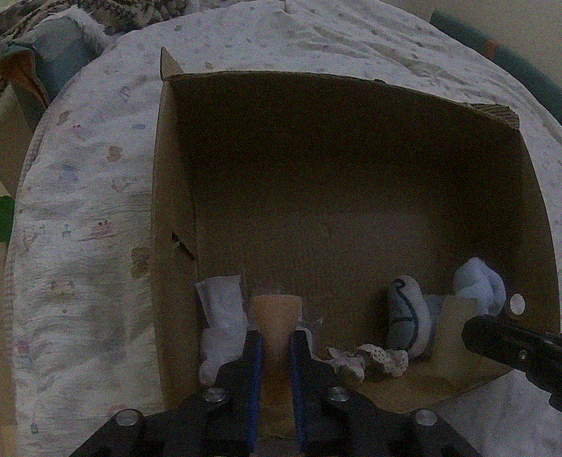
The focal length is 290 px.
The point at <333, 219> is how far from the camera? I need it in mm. roughly 234 millimeters
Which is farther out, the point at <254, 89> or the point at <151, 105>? the point at <151, 105>
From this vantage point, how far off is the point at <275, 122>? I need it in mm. roughly 185 millimeters
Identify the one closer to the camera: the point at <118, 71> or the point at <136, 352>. the point at <136, 352>
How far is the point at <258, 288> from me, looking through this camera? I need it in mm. roughly 207 millimeters
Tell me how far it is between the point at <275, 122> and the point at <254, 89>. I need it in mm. roughly 36 millimeters
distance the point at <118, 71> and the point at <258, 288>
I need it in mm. roughly 414 millimeters
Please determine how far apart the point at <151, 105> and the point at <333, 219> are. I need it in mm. roughly 325 millimeters
